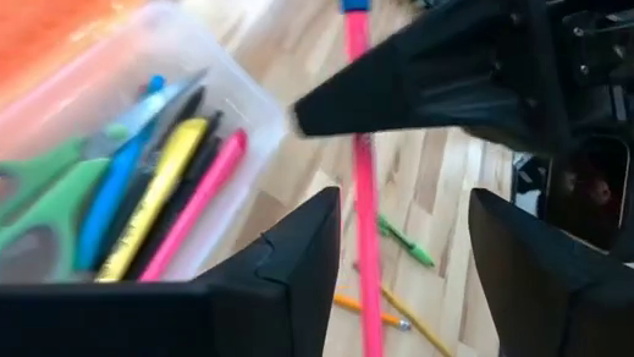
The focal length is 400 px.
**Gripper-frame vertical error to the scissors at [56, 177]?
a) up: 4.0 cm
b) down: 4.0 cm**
b)

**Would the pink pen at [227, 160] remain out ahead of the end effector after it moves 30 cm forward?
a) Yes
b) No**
b)

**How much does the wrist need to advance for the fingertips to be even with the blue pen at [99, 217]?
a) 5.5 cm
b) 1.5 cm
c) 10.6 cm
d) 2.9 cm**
c)

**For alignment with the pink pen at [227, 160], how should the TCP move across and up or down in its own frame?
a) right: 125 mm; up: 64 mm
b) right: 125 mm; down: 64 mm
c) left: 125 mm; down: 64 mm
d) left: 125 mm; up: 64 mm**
c)

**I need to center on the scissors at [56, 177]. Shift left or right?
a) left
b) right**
a)

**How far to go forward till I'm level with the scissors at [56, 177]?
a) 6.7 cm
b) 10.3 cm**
b)

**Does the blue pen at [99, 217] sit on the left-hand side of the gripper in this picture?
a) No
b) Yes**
b)

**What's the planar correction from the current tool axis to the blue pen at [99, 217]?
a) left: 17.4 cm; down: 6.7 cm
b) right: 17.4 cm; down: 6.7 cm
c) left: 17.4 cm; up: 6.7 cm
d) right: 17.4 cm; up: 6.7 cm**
a)

